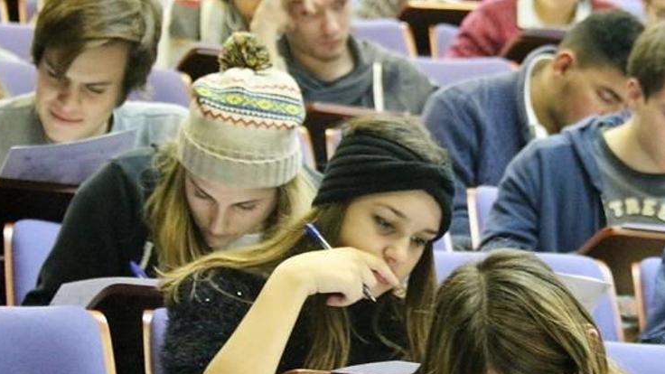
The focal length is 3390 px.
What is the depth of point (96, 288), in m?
5.175
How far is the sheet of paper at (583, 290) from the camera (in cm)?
490.3
